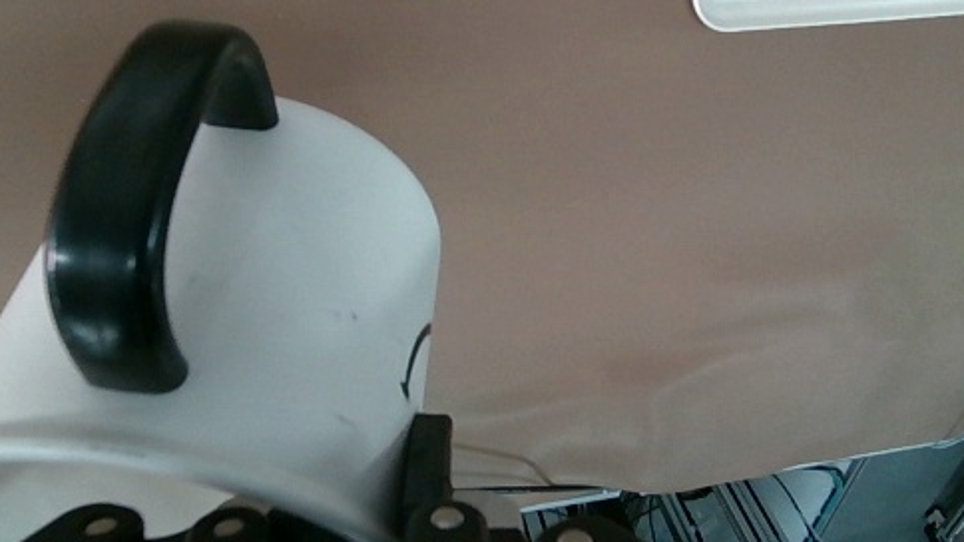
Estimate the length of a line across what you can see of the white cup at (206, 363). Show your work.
Real size ≈ 7.7 cm
Endpoints: (29, 264), (399, 472)
Size in pixels = √((399 − 29)² + (472 − 264)²) = 424 px
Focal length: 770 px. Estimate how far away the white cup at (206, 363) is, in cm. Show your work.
Depth = focal length × real size ÷ size in pixels = 770 × 7.7 ÷ 424 = 14.0 cm
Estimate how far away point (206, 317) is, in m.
0.130
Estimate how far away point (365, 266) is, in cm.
15.1
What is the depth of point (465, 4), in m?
0.500
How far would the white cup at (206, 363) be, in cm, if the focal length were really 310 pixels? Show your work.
Depth = focal length × real size ÷ size in pixels = 310 × 7.7 ÷ 424 = 5.6 cm
